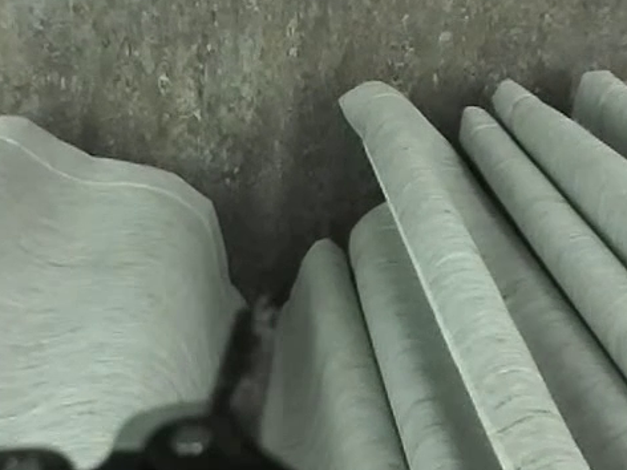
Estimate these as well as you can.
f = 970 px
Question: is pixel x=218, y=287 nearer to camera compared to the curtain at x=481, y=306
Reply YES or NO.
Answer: NO

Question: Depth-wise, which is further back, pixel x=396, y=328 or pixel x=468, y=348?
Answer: pixel x=396, y=328

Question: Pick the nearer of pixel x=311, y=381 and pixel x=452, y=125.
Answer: pixel x=311, y=381

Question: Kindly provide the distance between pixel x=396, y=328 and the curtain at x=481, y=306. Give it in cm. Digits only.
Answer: 29.0

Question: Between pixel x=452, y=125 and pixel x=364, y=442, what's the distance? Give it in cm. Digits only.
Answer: 76.6

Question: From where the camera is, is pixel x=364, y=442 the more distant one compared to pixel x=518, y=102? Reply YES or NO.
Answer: NO

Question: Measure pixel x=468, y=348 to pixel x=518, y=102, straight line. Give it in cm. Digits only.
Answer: 68.5

